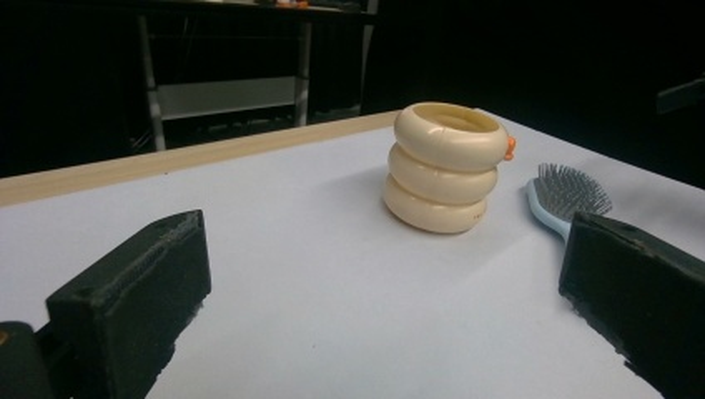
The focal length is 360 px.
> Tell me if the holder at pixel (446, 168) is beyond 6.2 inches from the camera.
Yes.
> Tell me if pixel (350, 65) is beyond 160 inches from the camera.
No.
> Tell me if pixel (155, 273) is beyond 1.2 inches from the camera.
Yes.
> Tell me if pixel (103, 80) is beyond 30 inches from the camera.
Yes.
